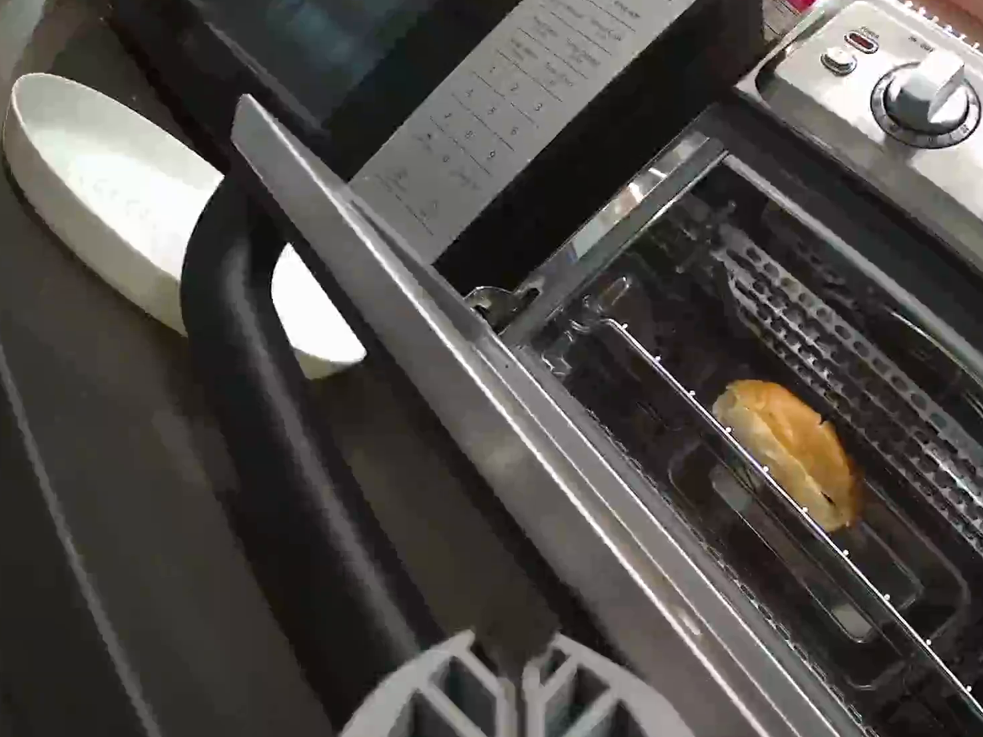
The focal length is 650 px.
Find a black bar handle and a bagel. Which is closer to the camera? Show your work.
Black bar handle: pixel (261, 399), depth ~ 16.7 cm
Bagel: pixel (794, 451), depth ~ 32.3 cm
Depths: 16.7 < 32.3
Closer: black bar handle
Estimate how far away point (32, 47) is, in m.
0.315
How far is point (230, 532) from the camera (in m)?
0.165
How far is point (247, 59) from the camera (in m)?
0.423
